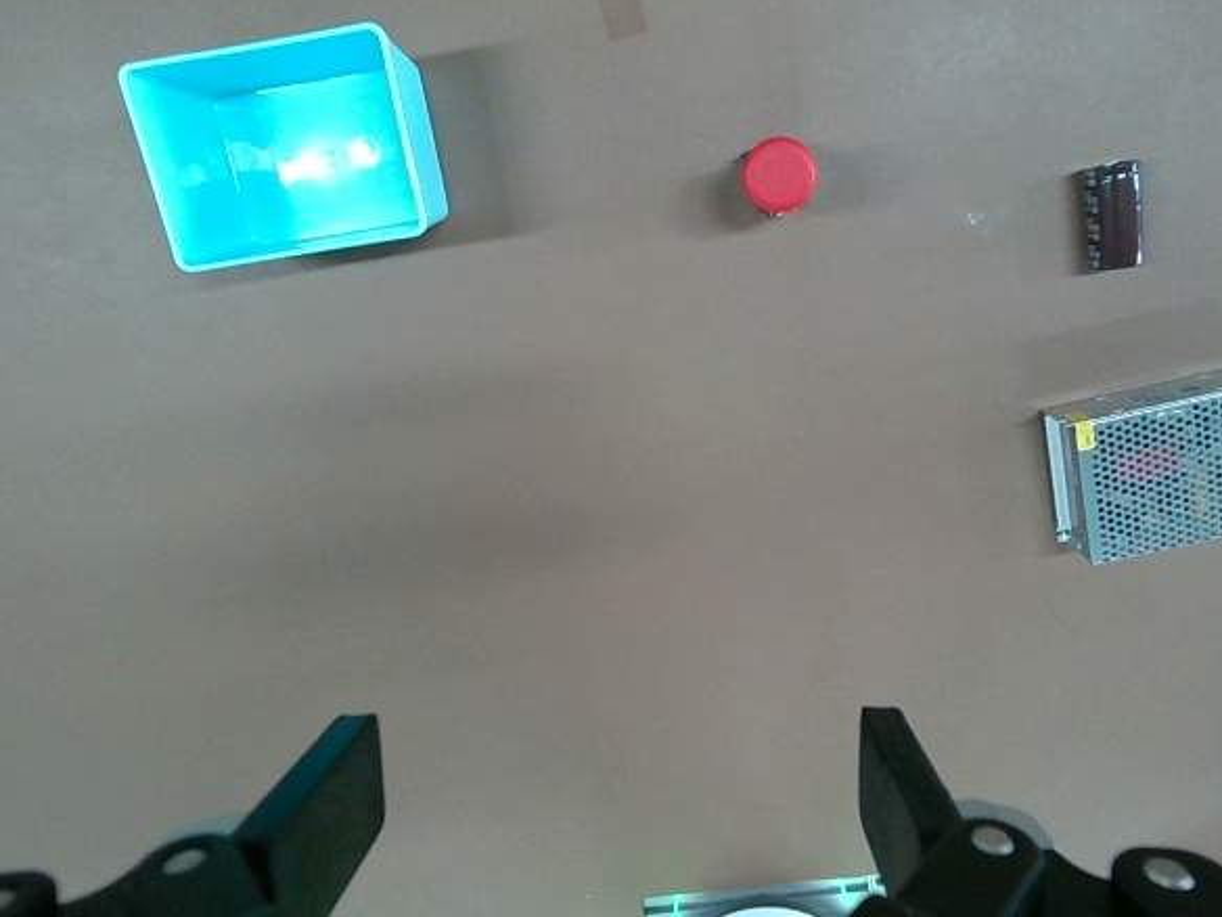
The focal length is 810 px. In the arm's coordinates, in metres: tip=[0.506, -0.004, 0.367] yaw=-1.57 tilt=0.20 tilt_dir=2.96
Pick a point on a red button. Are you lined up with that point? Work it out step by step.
Red button: pixel (779, 164)
Going straight down, the gripper lands at: (680, 356)
Gap right in the image: about 0.056 m
Gap up in the image: about 0.117 m
Image right, in the arm's axes = (cos(yaw), sin(yaw)) = (cos(-1.57), sin(-1.57)) = (0.001, -1.000)
Image up, in the arm's axes = (-sin(yaw), cos(yaw)) = (1.000, 0.001)
Move = gap right * image right + gap up * image up = 0.056 * (0.001, -1.000) + 0.117 * (1.000, 0.001) = (0.117, -0.056) m
Target = tip + move = (0.506, -0.004) + (0.117, -0.056) = (0.623, -0.060) m
Length of the move = sqrt(0.117^2 + (-0.056)^2) = 0.130 m
Lined up (within 0.02 m)? 0.130 >= 0.02, so no
